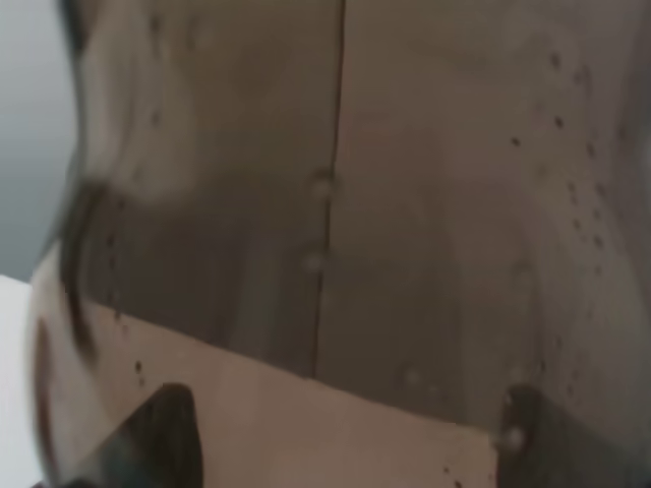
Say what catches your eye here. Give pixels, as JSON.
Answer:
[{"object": "bottle", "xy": [336, 225]}]

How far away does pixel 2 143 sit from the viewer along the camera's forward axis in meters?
0.489
